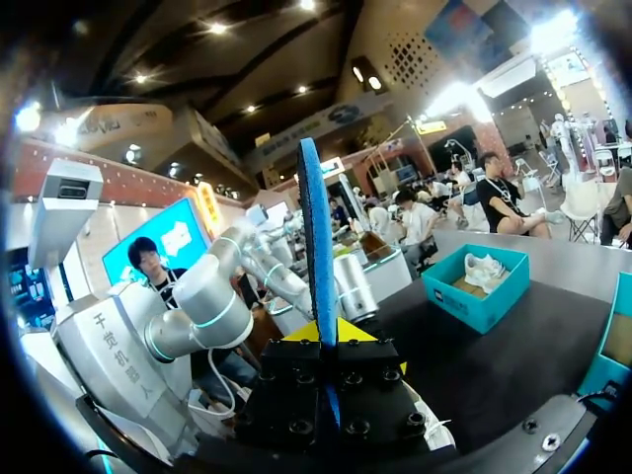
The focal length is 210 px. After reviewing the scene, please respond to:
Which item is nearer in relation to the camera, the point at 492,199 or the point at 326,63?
the point at 492,199

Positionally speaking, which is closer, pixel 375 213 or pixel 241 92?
pixel 375 213

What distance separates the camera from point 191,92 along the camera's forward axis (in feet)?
10.77

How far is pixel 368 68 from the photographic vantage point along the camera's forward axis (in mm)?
5016

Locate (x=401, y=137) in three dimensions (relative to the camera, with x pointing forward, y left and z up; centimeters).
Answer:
(584.1, -229.6, 339.8)

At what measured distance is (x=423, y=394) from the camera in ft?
1.36

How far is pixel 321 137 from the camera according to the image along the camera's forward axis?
6404mm

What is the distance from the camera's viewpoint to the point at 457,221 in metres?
3.67

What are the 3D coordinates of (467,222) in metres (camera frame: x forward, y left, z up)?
(3.378, -2.648, 0.388)

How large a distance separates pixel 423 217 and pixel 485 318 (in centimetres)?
195.5

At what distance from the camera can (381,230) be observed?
3762 mm

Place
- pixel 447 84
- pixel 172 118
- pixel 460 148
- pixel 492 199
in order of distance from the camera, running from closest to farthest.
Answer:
pixel 492 199, pixel 172 118, pixel 447 84, pixel 460 148

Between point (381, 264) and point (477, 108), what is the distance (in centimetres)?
521.4

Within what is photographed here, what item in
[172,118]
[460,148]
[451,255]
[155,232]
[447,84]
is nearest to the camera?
[451,255]

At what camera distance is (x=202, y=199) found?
14.208 feet

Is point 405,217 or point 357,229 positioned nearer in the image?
point 357,229

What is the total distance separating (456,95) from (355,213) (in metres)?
4.65

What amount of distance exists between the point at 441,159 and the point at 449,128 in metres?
1.03

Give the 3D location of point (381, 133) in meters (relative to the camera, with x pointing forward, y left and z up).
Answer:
(6.164, -1.723, 3.664)

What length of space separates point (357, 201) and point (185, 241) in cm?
232.7

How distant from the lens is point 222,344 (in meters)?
0.36

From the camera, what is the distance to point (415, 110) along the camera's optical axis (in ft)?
16.33

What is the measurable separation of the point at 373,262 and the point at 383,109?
623.7 centimetres
